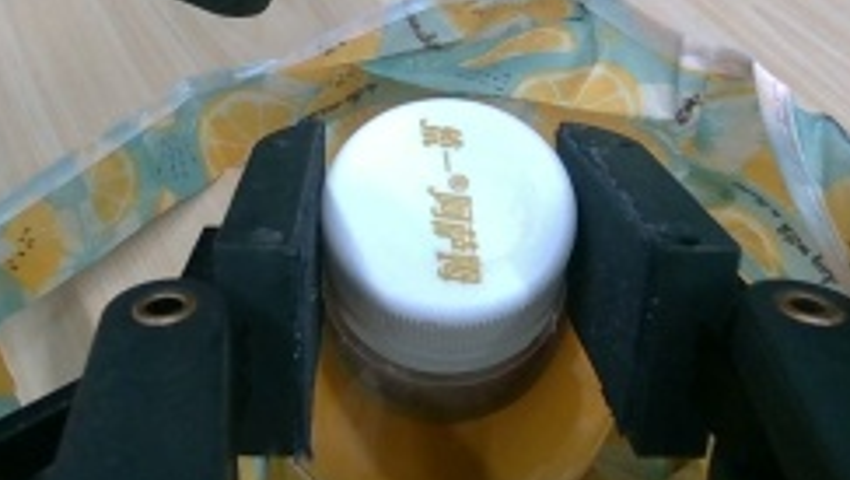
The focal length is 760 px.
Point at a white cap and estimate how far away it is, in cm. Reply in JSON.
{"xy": [445, 204], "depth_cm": 7.3}
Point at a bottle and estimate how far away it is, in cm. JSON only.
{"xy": [463, 425], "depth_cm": 8.3}
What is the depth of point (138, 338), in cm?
6.2
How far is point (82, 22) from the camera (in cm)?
32.8
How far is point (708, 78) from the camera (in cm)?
18.0
